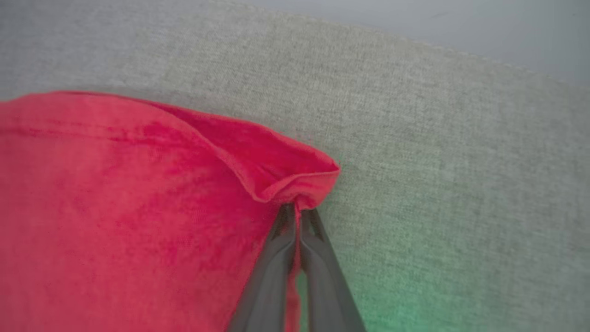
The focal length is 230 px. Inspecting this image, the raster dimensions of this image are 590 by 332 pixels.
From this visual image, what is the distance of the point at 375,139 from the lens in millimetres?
104

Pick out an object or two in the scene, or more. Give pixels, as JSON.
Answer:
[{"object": "garment", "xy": [115, 207]}]

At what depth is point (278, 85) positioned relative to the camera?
0.11m
